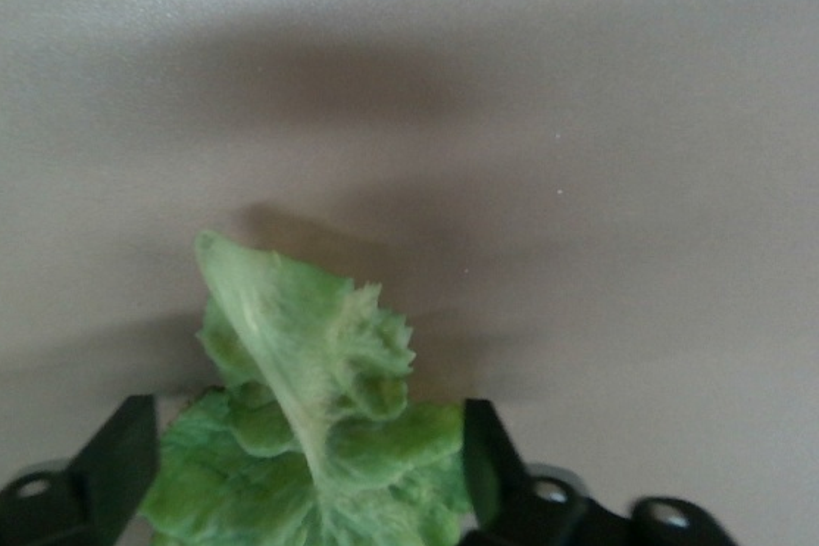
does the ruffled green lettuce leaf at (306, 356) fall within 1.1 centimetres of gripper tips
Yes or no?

No

